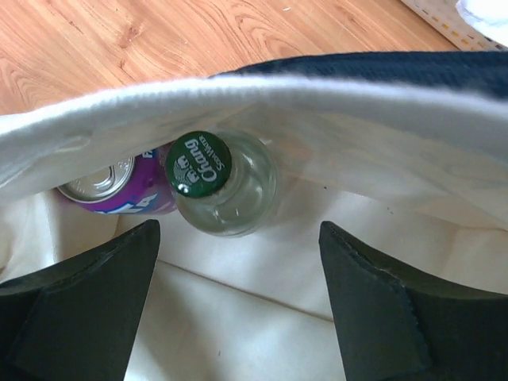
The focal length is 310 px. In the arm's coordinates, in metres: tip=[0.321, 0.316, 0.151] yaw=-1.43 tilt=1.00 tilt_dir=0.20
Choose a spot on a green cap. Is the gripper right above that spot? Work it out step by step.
Green cap: pixel (198, 163)
Where the gripper would land: (244, 229)
Error right in the image ≈ -0.011 m
Error up in the image ≈ 0.025 m
Image right, in the arm's axes = (cos(yaw), sin(yaw)) = (cos(-1.43), sin(-1.43)) = (0.140, -0.990)
Image up, in the arm's axes = (-sin(yaw), cos(yaw)) = (0.990, 0.140)
Move = error right × image right + error up × image up = -0.011 × (0.140, -0.990) + 0.025 × (0.990, 0.140) = (0.023, 0.014) m
Goal = tip + move = (0.321, 0.316) + (0.023, 0.014) = (0.344, 0.330) m
Length of the move = √(0.023² + 0.014²) = 0.027 m
Lined up (within 0.02 m)? 0.027 ≥ 0.02, so no
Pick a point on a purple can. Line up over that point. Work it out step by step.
Purple can: pixel (107, 189)
Where the gripper would land: (244, 229)
Error right in the image ≈ -0.082 m
Error up in the image ≈ 0.023 m
Image right, in the arm's axes = (cos(yaw), sin(yaw)) = (cos(-1.43), sin(-1.43)) = (0.140, -0.990)
Image up, in the arm's axes = (-sin(yaw), cos(yaw)) = (0.990, 0.140)
Move = error right × image right + error up × image up = -0.082 × (0.140, -0.990) + 0.023 × (0.990, 0.140) = (0.011, 0.084) m
Goal = tip + move = (0.321, 0.316) + (0.011, 0.084) = (0.332, 0.400) m
Length of the move = √(0.011² + 0.084²) = 0.085 m
Already lined up (within 0.02 m)? 0.085 ≥ 0.02, so no
